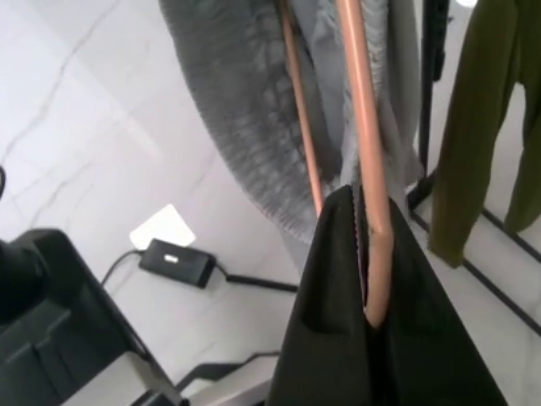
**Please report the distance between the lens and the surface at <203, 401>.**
82.9 cm.

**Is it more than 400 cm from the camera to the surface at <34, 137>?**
No.

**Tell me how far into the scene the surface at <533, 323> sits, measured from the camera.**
95.6 cm.

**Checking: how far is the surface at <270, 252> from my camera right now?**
122.5 cm.

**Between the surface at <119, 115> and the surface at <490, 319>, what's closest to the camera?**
The surface at <490, 319>.

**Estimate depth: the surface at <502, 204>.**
110.2 cm.

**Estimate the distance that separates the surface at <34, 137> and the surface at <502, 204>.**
161.6 cm.

